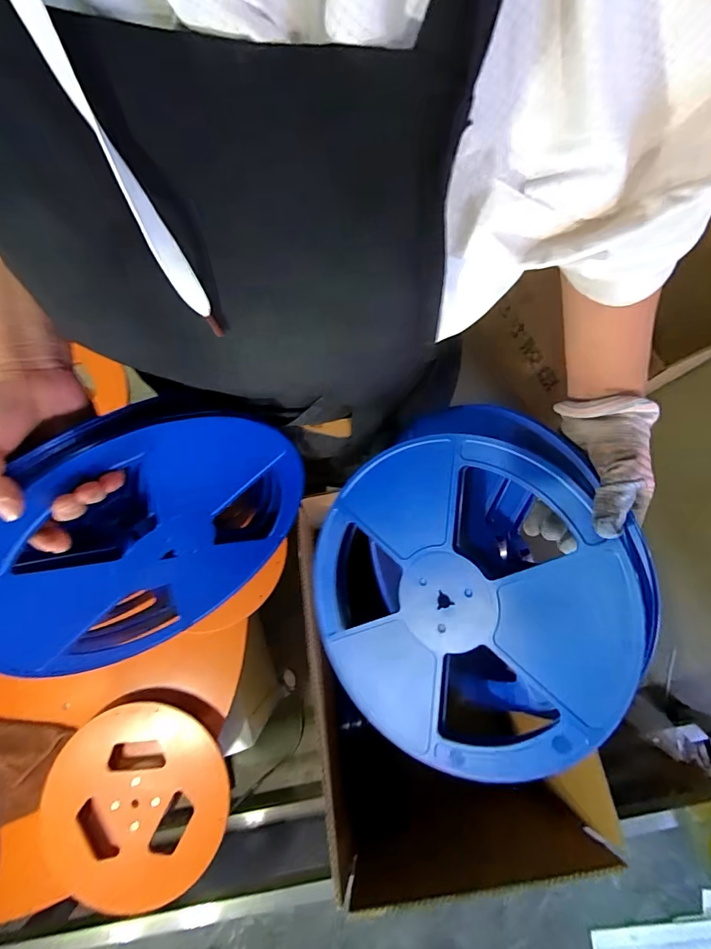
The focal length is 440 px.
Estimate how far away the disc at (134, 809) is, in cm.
65.5
